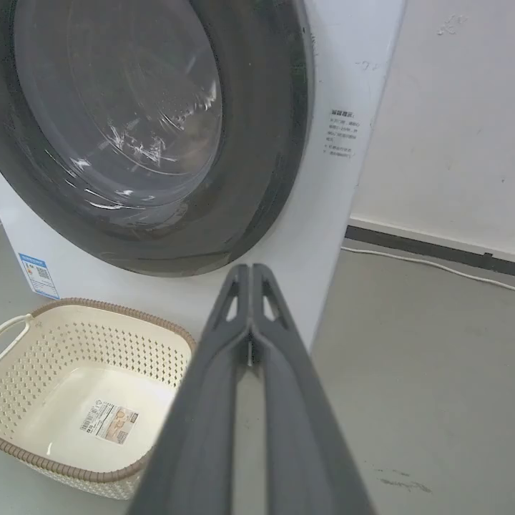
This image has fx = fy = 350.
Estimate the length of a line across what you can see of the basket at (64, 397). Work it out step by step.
Actual size ≈ 25.4 cm
Opposite edges: (34, 468), (104, 303)
Size in pixels = sqrt((104 - 34)^2 + (468 - 303)^2) = 179 px
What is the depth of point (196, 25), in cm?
36.7
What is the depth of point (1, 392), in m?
0.520
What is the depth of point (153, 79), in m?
0.434
